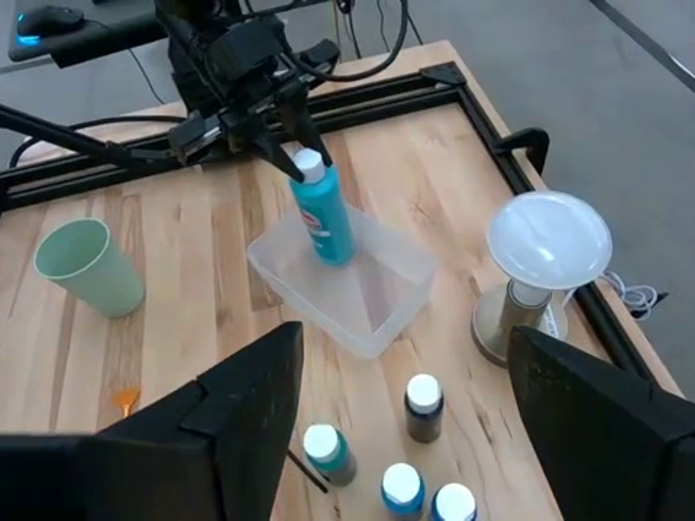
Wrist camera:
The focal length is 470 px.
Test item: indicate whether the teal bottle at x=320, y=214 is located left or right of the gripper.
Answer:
left
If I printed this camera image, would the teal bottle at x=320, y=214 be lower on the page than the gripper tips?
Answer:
Nope
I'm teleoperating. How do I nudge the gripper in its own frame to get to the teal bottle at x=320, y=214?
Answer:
Left 2.2in; down 2.7in; forward 14.8in
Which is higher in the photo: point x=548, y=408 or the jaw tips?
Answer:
The jaw tips
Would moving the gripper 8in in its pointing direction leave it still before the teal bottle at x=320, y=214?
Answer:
Yep
